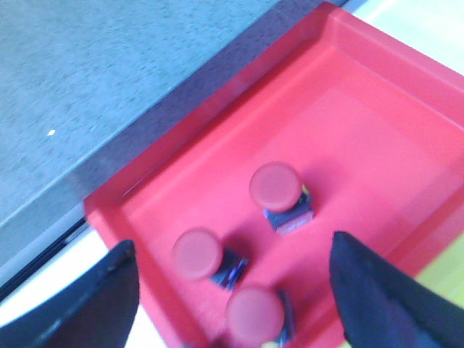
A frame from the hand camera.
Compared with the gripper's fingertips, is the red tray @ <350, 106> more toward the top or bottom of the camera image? top
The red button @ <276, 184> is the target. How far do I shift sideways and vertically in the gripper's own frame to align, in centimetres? right by 3.0 cm; down by 3.2 cm
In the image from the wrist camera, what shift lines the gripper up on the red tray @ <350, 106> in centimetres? right by 11.2 cm; up by 0.3 cm
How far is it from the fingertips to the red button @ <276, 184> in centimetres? 14.4 cm
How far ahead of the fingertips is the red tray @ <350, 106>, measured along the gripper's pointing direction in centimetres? 24.6 cm
